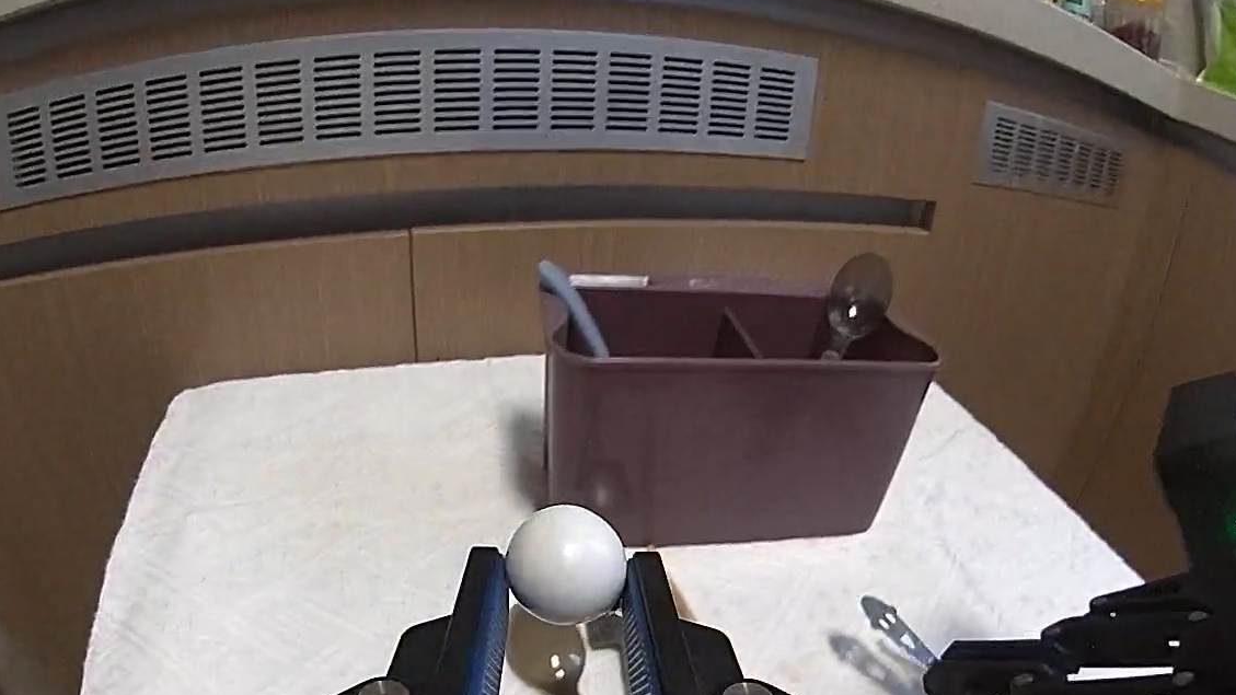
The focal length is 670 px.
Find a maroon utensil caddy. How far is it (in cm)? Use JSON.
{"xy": [713, 427], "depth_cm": 28.3}
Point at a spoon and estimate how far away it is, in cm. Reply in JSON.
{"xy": [859, 299], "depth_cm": 32.9}
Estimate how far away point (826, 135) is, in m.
0.455
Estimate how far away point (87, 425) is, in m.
0.428
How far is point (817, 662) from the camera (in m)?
0.257
